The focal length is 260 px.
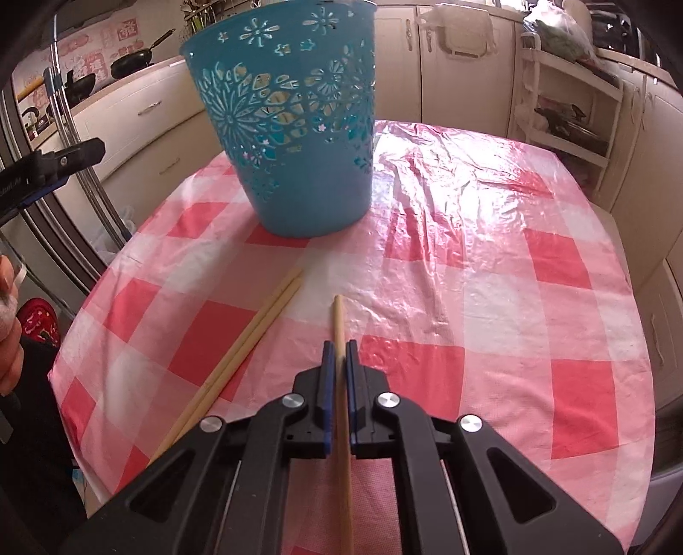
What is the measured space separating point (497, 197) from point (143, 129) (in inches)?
50.72

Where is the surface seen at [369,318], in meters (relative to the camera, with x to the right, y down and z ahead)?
(0.016, 0.018, 0.141)

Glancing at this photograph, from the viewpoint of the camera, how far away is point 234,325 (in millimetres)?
149

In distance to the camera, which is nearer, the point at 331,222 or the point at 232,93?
the point at 232,93

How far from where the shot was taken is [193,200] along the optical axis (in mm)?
257

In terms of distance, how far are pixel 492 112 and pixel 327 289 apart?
1.070 metres

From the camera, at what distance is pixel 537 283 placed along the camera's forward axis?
0.451 ft

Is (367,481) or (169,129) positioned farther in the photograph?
(169,129)

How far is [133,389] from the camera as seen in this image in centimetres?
12.3

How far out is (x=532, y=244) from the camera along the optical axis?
6.23 inches

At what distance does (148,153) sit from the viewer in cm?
83.8

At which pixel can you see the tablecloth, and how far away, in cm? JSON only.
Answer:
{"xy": [469, 299], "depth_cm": 13.9}

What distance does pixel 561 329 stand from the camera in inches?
4.49

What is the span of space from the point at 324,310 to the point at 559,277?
163mm

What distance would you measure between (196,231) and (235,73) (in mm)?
163

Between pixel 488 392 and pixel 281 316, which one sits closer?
pixel 488 392

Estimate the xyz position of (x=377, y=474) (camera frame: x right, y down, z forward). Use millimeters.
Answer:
(15, 79, 89)

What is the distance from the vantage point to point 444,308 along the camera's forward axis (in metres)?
0.138
